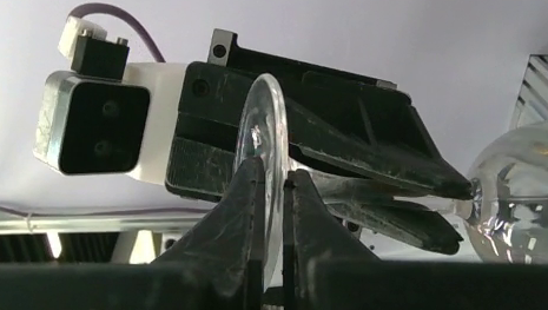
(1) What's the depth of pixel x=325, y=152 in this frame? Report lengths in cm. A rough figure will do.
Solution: Maybe 18 centimetres.
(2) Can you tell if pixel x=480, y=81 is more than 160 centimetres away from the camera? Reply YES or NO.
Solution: NO
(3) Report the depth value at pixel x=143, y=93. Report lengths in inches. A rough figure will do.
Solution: Approximately 9 inches.
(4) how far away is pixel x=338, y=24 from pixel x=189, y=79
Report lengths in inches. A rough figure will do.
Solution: About 21 inches apart.
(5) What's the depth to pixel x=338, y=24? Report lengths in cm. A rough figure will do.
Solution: Roughly 71 centimetres.
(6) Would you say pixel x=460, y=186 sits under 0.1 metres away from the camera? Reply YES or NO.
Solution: NO
